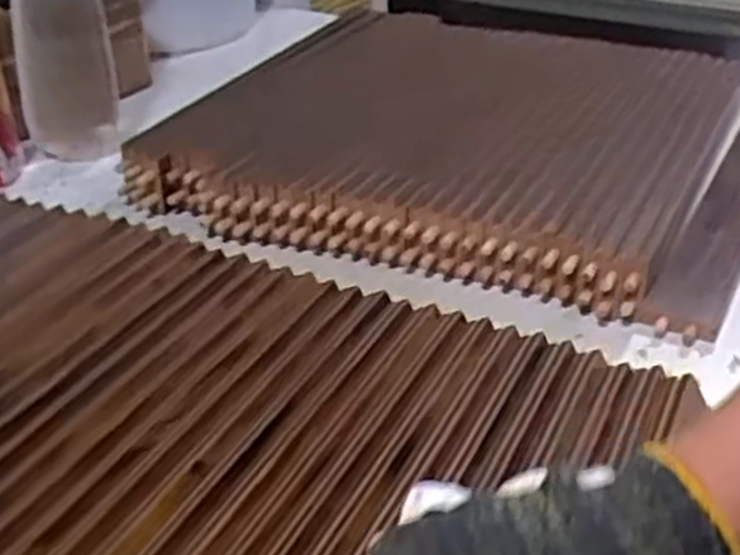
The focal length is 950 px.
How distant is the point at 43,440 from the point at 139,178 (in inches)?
13.71

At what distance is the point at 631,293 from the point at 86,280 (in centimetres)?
36.7

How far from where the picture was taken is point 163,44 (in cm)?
120.9

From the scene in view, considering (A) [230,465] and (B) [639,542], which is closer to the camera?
(B) [639,542]

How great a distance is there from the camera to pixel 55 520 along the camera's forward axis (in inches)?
17.87

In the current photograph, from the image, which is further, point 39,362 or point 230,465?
point 39,362

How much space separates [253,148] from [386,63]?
0.160 m

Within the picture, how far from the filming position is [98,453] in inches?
19.57

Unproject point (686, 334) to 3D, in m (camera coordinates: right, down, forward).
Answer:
(0.217, 0.039, 0.652)

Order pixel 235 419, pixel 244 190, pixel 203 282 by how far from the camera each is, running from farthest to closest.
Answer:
pixel 244 190 > pixel 203 282 > pixel 235 419

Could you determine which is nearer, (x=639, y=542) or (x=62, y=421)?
(x=639, y=542)

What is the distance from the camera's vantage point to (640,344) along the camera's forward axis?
2.145 ft

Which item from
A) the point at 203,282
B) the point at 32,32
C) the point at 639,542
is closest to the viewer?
the point at 639,542

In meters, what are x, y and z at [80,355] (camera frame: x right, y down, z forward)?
(-0.172, 0.047, 0.571)

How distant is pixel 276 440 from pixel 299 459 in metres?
0.019

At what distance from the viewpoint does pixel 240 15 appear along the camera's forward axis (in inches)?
51.02

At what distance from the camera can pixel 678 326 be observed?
2.173 ft

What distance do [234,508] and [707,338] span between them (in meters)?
0.362

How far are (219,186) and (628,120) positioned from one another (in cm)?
38.0

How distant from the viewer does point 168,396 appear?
535 mm

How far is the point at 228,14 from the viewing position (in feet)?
4.232

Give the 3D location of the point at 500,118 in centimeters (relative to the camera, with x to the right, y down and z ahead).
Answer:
(11.7, -14.3, 85.2)

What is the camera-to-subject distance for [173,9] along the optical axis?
1195mm
